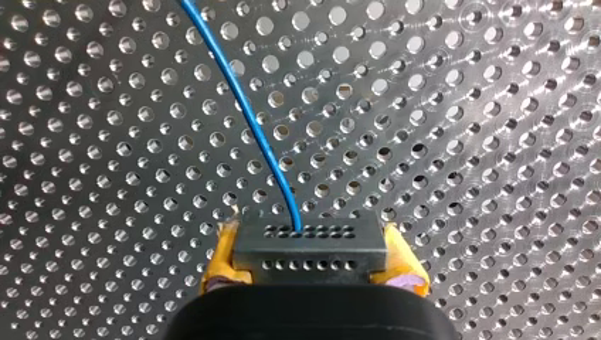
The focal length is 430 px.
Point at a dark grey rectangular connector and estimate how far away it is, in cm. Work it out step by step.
Location: (330, 254)
Opposite edges: (234, 248), (386, 248)
Size in the image = 386 - 234 = 152 px
Actual size ≈ 4.1 cm
Distance from the camera = focal length * actual size / size in the image = 430 * 4.1 / 152 = 11.6 cm
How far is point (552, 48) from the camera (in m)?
0.228
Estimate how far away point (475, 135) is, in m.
0.247
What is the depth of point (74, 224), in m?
0.296
